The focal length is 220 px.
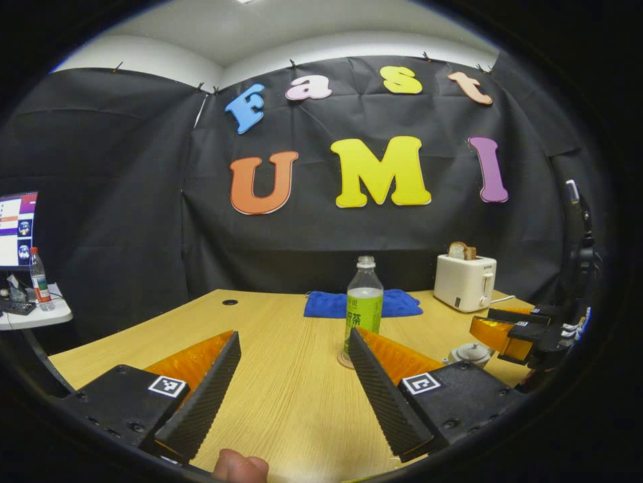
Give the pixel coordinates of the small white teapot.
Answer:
[469,352]

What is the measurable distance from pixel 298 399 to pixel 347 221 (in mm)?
602

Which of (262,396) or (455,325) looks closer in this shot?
(262,396)

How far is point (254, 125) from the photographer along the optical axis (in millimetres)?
835

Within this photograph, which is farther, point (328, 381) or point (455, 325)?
point (455, 325)

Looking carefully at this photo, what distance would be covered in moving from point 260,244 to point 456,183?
773mm

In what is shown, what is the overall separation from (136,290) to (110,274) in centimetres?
13.5

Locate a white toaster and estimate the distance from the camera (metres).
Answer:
[464,282], 0.468 metres

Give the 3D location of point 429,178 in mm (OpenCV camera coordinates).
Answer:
(391, -252, 663)

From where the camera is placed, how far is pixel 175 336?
33.9 centimetres

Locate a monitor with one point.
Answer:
(6, 229)

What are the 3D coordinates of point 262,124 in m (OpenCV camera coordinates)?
(-0.252, -0.619, 0.828)

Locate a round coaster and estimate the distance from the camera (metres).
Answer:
[343, 362], 0.309 metres

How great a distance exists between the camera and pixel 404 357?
96 mm

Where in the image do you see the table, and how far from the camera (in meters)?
(278,402), 0.202 meters

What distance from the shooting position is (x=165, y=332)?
0.344 metres

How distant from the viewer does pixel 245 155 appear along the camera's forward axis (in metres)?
0.816

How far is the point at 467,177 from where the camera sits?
635 millimetres

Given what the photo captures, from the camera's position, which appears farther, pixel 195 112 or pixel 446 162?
pixel 195 112

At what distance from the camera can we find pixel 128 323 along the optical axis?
0.511m

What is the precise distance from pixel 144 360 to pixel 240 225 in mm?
641

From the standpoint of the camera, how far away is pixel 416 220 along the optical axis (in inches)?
26.33

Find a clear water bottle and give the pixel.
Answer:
(364, 302)
